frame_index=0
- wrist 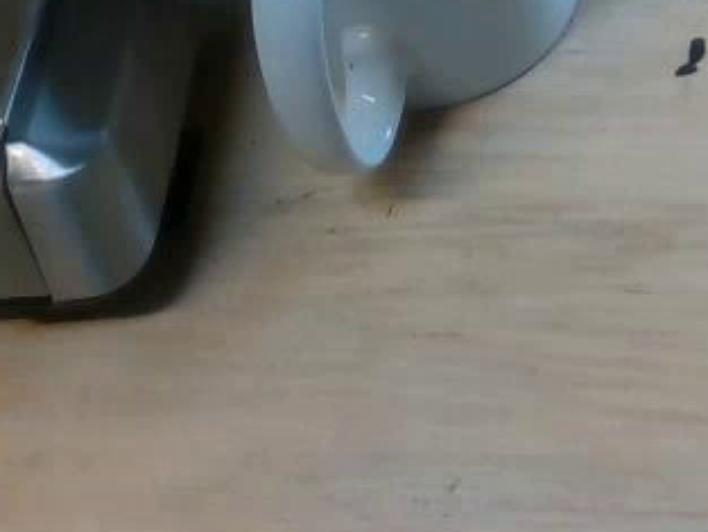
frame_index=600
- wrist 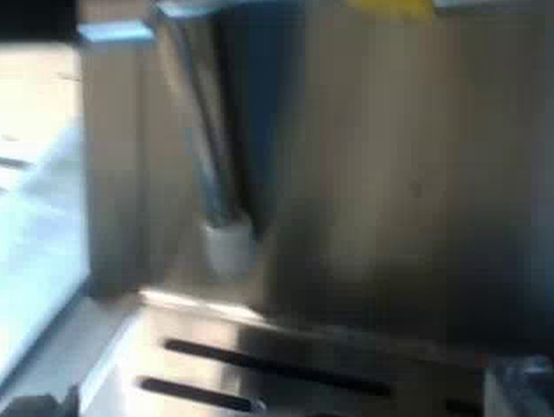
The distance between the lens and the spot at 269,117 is 27.6 centimetres.
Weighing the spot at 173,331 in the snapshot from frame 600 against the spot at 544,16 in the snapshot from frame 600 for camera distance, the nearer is the spot at 544,16 in the snapshot from frame 600.
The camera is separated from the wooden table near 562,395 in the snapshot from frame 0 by 30.9 centimetres.
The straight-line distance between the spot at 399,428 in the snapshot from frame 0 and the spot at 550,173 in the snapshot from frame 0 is 7.8 centimetres.
